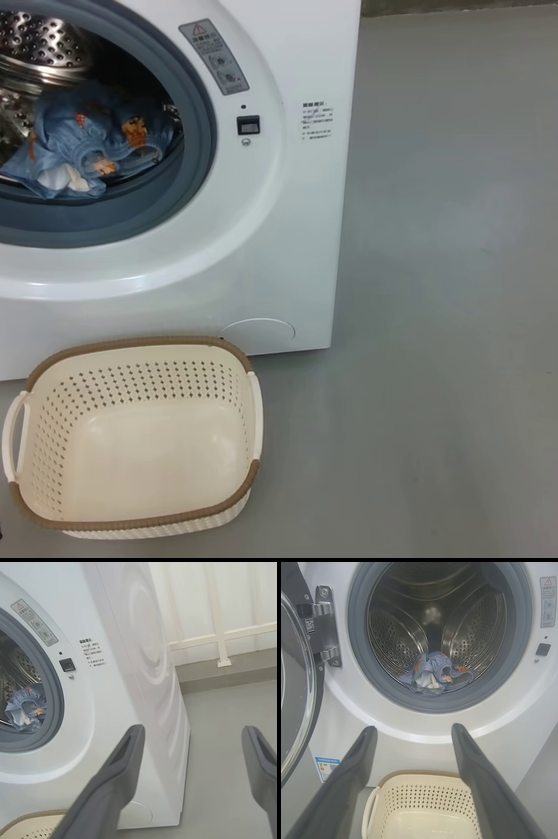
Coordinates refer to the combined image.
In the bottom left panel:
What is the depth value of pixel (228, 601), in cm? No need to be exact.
The camera is 124 centimeters from pixel (228, 601).

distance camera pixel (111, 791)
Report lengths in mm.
76 millimeters from the camera.

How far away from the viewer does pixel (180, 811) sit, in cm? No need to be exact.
62 centimeters, roughly.

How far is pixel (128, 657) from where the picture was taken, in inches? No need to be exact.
18 inches from the camera.

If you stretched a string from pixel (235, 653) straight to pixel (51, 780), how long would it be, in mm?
Somewhere around 1187 millimeters.

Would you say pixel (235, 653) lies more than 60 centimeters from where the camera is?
Yep.

